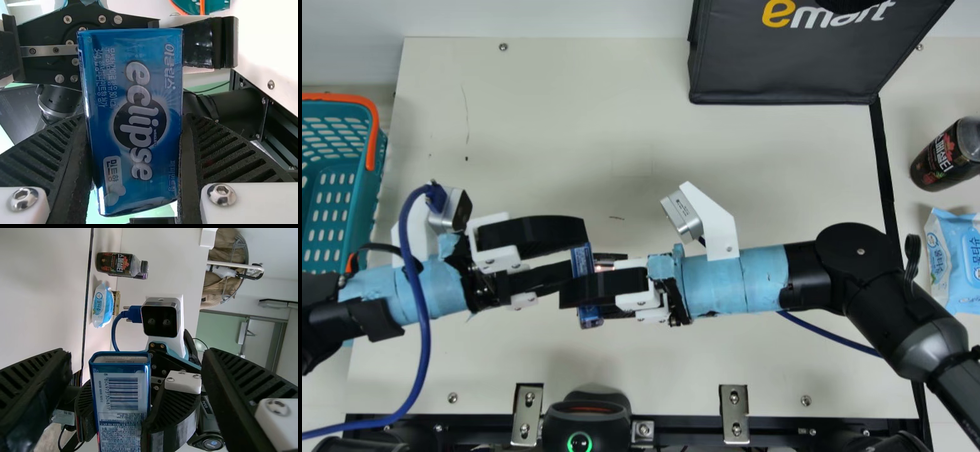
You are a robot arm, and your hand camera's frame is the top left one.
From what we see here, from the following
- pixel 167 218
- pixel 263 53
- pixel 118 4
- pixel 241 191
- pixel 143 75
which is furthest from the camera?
pixel 167 218

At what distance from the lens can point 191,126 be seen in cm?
10.3

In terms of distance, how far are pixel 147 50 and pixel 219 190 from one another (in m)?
0.05

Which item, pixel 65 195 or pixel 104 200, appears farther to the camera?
pixel 104 200

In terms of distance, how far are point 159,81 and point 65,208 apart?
52mm

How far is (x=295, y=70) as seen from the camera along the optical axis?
1.035 feet

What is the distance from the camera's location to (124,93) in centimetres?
9.2

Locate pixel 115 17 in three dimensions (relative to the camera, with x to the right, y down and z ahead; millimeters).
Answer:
(-25, -69, 181)

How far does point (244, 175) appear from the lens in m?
0.08

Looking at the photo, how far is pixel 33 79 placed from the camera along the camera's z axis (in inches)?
7.14

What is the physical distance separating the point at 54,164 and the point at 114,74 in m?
0.04

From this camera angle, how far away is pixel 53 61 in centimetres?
18.0

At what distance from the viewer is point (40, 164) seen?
81mm

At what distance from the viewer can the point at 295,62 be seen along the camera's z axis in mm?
312

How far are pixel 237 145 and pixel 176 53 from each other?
0.04 metres

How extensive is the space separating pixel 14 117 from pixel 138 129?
0.78m

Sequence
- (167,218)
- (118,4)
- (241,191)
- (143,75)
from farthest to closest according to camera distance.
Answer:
(167,218) > (118,4) > (143,75) > (241,191)

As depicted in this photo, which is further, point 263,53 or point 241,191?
point 263,53

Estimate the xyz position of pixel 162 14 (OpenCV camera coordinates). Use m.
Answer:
(0.042, -0.293, 0.737)

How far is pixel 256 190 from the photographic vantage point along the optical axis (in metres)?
0.06

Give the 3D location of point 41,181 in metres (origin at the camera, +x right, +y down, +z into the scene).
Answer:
(-0.032, 0.021, 0.075)

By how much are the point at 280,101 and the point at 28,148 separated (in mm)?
357

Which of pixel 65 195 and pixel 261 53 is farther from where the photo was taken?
pixel 261 53
